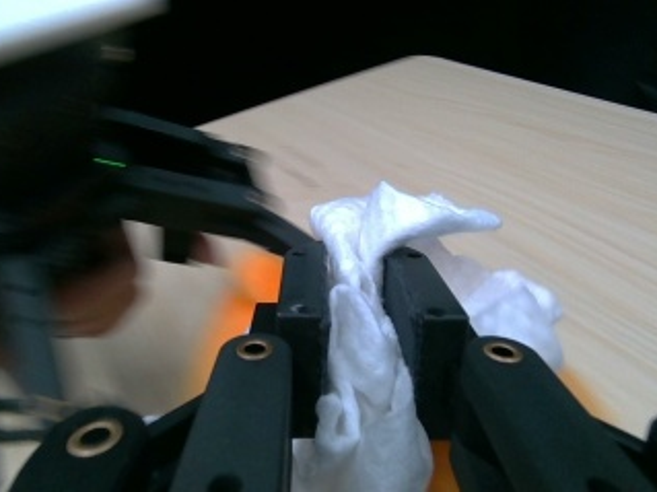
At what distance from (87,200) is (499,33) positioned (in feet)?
4.815

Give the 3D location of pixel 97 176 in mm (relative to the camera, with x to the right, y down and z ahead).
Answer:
(-73, -22, 137)

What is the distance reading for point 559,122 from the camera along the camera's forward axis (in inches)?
17.95

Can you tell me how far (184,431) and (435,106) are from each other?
0.501 meters

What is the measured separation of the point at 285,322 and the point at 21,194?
0.333ft

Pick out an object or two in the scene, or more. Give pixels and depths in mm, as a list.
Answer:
- white tissue (365, 338): 83 mm

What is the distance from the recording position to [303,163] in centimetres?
42.1

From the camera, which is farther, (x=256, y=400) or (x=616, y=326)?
(x=616, y=326)

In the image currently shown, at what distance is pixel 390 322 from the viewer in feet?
0.289

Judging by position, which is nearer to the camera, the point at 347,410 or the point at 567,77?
the point at 347,410

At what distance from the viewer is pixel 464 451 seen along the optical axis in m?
0.067

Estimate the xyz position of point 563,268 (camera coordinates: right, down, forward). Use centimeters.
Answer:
(14.9, 1.4, 29.1)

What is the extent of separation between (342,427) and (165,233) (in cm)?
10.8

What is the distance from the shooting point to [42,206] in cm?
12.5

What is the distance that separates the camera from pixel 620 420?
211 millimetres

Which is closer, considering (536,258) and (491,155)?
(536,258)

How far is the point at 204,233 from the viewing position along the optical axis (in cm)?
15.2

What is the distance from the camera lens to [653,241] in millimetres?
306
